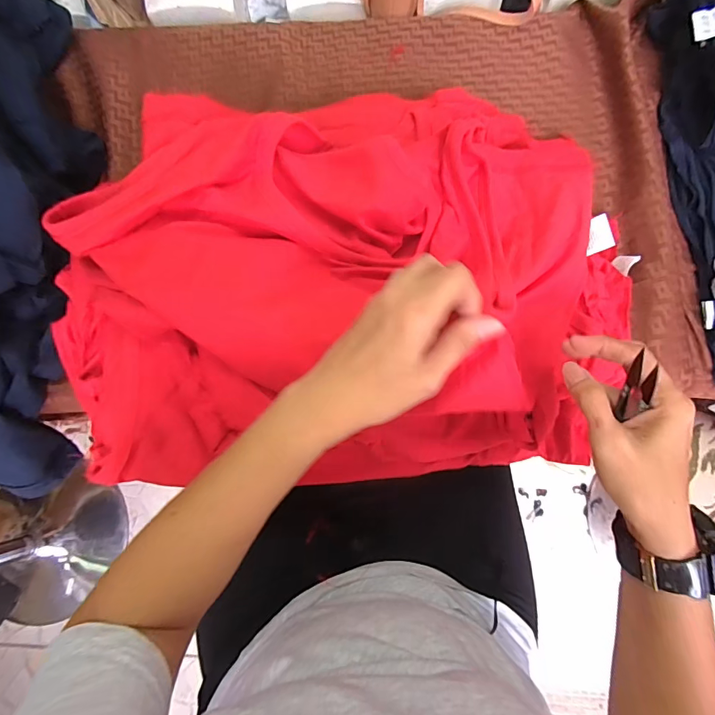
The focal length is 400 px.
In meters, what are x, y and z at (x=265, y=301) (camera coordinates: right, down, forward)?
(-0.079, -0.050, 0.355)

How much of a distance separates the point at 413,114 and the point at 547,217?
0.18 m

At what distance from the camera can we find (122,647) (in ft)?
0.88

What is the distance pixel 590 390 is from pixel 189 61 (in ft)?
2.08

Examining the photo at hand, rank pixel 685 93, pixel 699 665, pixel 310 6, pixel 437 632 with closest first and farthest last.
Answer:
pixel 699 665 → pixel 437 632 → pixel 685 93 → pixel 310 6

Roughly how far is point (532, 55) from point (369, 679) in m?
0.74

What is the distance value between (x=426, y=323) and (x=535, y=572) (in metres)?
1.03

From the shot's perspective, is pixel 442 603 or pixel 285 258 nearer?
pixel 285 258

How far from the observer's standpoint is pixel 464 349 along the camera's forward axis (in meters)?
0.26

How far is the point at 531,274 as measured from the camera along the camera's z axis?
0.35 meters

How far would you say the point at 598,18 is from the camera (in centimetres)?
50.8

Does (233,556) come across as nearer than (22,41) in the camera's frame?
Yes

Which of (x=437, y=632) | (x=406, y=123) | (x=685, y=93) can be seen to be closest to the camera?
(x=437, y=632)

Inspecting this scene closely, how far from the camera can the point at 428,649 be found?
1.135 ft

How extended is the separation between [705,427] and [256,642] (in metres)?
0.66

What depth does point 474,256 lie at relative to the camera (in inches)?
14.27

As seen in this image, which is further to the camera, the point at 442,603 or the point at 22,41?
the point at 22,41

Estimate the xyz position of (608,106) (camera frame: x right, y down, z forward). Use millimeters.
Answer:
(340, -340, 505)

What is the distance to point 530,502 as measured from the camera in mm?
1032

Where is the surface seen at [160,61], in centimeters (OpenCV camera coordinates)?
(-26.1, -40.0, 54.0)

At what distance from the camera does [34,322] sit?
1.444ft

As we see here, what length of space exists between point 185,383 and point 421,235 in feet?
0.83

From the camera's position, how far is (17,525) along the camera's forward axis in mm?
1032
